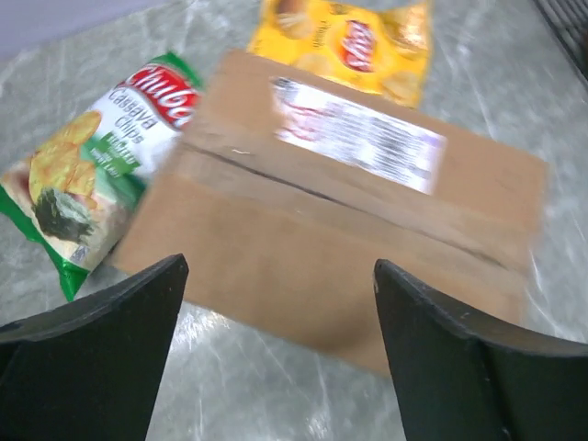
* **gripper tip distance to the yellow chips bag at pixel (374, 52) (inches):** 16.9
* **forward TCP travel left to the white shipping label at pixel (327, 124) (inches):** 5.4
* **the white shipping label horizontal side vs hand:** right
